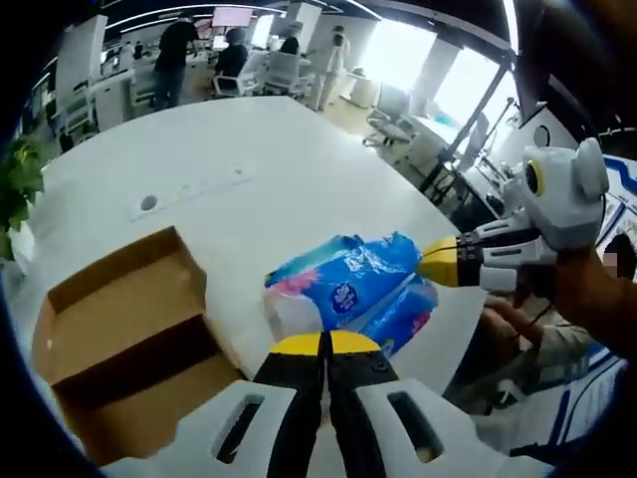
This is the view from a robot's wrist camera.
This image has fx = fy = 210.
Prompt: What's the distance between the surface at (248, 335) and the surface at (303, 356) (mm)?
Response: 196 mm

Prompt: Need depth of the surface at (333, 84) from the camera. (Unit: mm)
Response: 2929 mm

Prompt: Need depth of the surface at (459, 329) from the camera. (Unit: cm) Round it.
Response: 34 cm

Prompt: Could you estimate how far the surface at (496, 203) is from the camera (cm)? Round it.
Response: 58 cm

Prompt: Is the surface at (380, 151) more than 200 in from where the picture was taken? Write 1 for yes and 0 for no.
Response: 0

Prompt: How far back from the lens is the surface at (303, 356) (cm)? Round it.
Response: 8 cm

